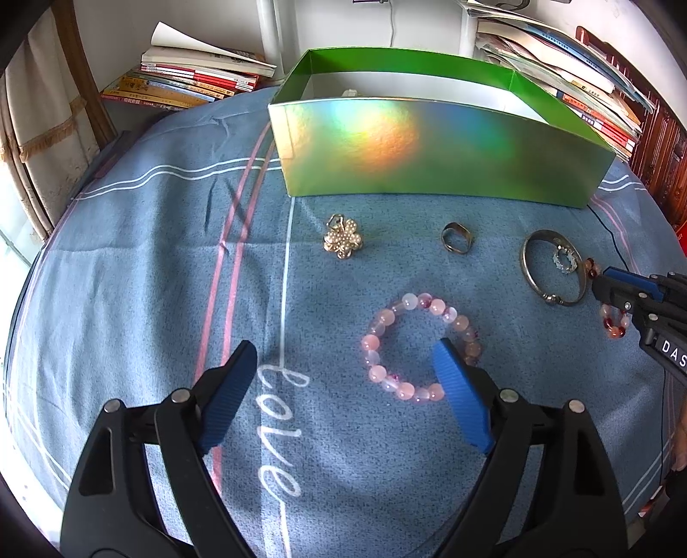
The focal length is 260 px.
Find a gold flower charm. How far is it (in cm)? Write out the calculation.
Position in the image: (342, 239)
Edge pixels: (327, 227), (360, 248)
Size in the image = √((360 - 327)² + (248 - 227)²) = 39 px
Actual size ≈ 2.2 cm
Depth = focal length · actual size / size in the image = 260 · 2.2 / 39 = 14.7 cm
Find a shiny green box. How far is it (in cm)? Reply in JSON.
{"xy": [390, 144], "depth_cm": 14.3}
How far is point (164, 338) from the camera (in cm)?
12.5
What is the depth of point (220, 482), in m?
0.083
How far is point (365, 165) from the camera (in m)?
0.158
